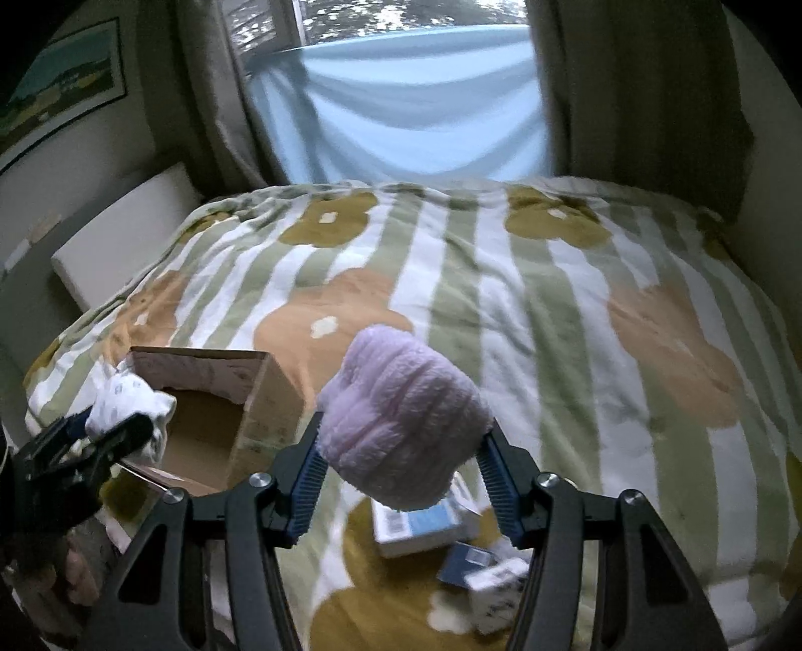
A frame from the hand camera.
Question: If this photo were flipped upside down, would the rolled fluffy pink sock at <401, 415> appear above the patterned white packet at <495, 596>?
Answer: No

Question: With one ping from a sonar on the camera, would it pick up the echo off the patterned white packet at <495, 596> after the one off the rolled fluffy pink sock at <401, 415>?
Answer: Yes

